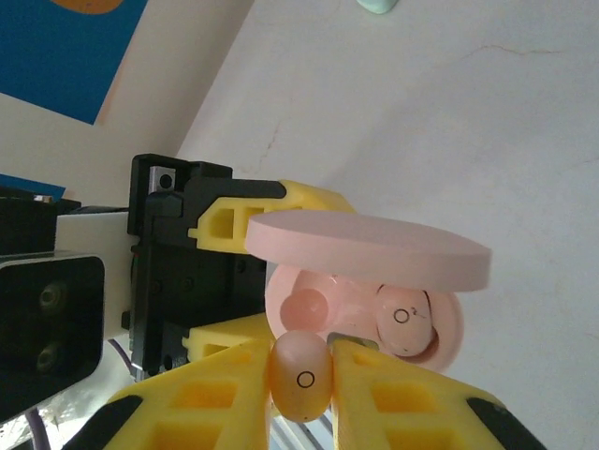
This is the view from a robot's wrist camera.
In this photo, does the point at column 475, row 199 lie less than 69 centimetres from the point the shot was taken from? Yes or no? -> Yes
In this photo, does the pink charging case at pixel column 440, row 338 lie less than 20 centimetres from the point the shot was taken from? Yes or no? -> Yes
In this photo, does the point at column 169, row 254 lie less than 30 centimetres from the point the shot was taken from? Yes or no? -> Yes
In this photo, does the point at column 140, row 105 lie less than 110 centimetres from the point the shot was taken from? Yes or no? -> Yes
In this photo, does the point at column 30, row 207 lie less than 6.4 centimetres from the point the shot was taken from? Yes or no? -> No
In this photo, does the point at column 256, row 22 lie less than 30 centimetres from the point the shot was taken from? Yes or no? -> No
